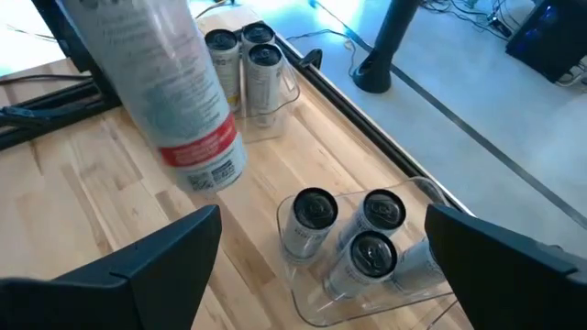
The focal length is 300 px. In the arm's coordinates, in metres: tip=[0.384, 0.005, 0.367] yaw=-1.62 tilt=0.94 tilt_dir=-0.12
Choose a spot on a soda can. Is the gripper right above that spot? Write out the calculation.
Soda can: pixel (315, 207)
Spot straight below the gripper: (282, 320)
Offset right in the picture ~ 0.029 m
Offset up in the picture ~ 0.106 m
Picture right, in the arm's axes = (cos(yaw), sin(yaw)) = (cos(-1.62), sin(-1.62)) = (-0.049, -0.999)
Picture up, in the arm's axes = (-sin(yaw), cos(yaw)) = (0.999, -0.049)
Move = offset right * picture right + offset up * picture up = 0.029 * (-0.049, -0.999) + 0.106 * (0.999, -0.049) = (0.104, -0.034) m
New position = tip + move = (0.384, 0.005) + (0.104, -0.034) = (0.488, -0.029) m
Length of the move = sqrt(0.104**2 + (-0.034)**2) = 0.109 m
Lined up (within 0.02 m)? 0.109 >= 0.02, so no
